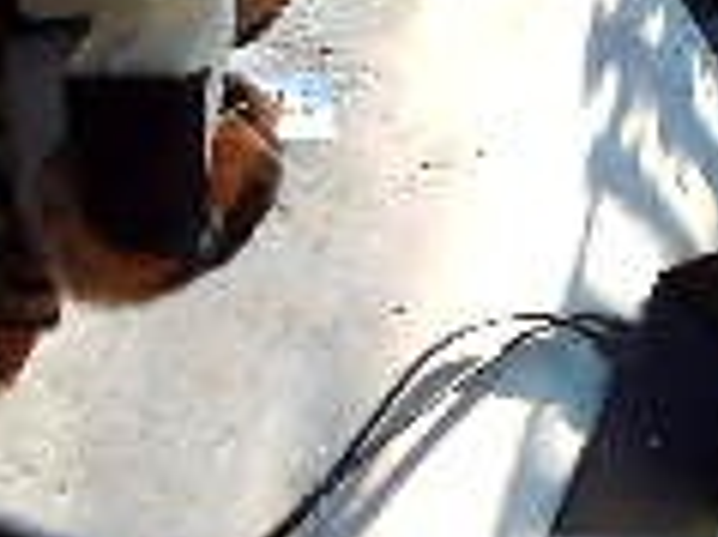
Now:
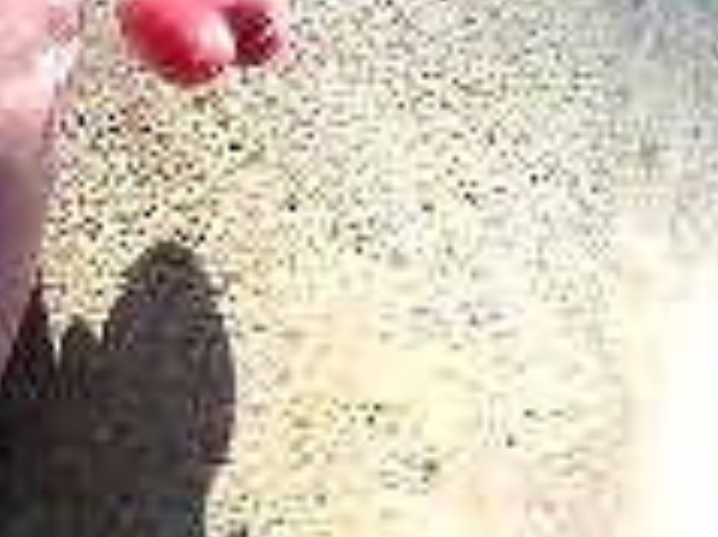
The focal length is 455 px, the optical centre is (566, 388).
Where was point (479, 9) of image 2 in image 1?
out of view
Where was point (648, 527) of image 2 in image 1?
[415, 56]
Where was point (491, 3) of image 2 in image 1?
out of view
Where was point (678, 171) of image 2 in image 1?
out of view
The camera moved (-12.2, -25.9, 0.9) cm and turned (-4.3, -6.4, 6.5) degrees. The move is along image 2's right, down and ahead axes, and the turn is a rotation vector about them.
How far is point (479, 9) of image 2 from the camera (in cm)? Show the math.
Match in image 1: out of view, so can't triangulate
Estimated depth ≈ 10.6 cm
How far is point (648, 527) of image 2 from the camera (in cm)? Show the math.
Match in image 1: (415, 56)
Lens distortion: too large to triangulate
Estimated depth ≈ 20.1 cm
